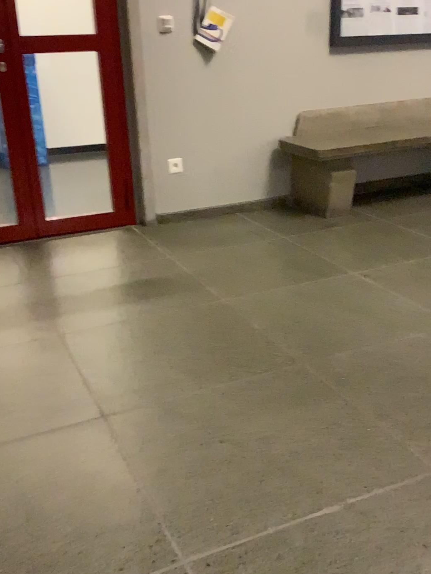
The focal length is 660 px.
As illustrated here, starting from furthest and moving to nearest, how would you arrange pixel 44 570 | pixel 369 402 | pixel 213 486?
pixel 369 402 → pixel 213 486 → pixel 44 570

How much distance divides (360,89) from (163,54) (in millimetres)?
1412

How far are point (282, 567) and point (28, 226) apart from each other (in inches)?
111

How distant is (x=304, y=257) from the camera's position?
11.4ft

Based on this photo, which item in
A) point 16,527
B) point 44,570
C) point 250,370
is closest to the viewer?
point 44,570

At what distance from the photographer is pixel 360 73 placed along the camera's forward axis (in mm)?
4381

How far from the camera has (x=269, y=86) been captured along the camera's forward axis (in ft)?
13.6

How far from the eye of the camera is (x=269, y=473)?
179 cm

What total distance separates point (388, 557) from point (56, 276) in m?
2.28

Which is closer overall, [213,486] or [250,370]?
[213,486]

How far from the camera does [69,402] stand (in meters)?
2.18

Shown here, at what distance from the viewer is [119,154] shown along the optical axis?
3869 mm

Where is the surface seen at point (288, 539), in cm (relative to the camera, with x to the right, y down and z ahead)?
(17, 59, 155)

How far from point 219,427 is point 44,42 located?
8.40 ft

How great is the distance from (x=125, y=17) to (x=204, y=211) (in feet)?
4.05

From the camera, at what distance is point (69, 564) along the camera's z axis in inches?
59.4

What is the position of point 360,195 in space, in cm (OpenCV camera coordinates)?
(100, -63, 453)

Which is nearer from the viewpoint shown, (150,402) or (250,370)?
(150,402)

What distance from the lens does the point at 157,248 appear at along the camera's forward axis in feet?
12.1

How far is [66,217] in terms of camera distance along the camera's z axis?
157 inches

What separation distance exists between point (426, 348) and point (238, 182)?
215 centimetres

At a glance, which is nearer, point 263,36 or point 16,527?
point 16,527

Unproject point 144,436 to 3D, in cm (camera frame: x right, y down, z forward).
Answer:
(-21, 44, 198)
